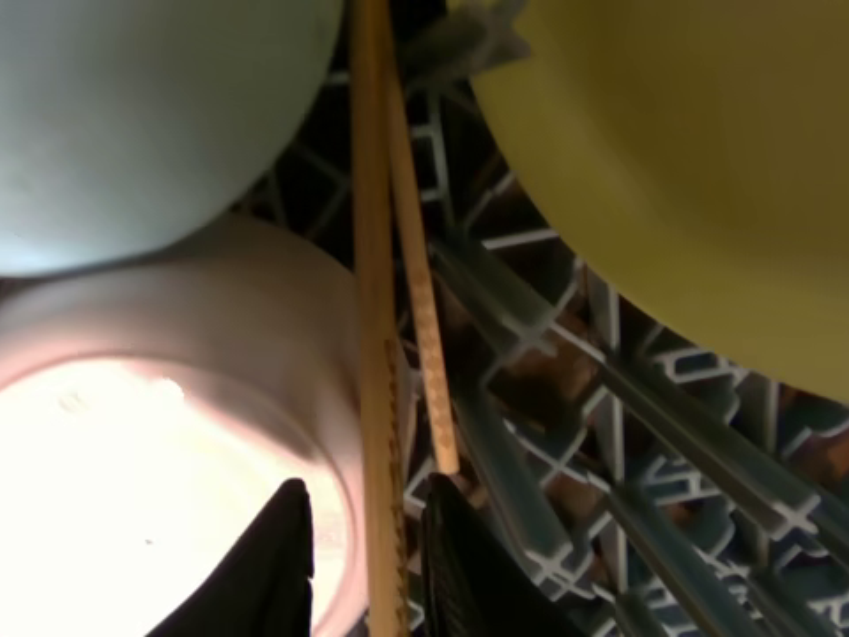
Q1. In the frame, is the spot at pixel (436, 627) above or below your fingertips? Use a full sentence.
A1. The spot at pixel (436, 627) appears below the fingertips in the frame.

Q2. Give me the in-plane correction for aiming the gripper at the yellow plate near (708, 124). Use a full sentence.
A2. Pointing the fingers straight at the yellow plate calls for a shift of 0.067 m to the right and 0.059 m up.

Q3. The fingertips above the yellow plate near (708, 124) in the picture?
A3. No.

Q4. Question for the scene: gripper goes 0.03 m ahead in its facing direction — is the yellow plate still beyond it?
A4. Yes

